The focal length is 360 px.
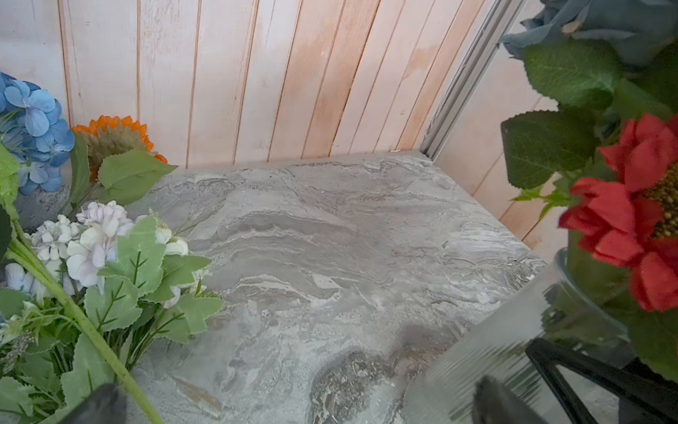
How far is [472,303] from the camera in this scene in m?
0.505

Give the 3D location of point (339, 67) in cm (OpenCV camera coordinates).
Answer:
(-0.2, -22.3, 58.0)

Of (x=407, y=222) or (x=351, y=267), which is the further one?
(x=407, y=222)

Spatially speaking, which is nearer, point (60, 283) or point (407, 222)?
point (60, 283)

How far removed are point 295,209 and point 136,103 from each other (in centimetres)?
24.8

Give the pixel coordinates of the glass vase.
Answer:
(474,351)

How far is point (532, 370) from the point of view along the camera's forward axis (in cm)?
25.7

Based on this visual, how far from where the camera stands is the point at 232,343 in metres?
0.335

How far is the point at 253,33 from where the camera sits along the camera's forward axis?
460 mm

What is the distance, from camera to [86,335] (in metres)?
0.242

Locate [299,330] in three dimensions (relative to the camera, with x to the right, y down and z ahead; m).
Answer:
(-0.043, 0.115, 0.373)

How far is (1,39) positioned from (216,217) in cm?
27.7

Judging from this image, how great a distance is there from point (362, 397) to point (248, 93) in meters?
0.398

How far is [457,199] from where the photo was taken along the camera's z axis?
2.302ft

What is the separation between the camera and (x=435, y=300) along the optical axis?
0.481 meters

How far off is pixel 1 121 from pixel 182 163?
0.245 meters

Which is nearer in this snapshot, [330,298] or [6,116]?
[6,116]

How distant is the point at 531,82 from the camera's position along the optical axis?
7.41 inches
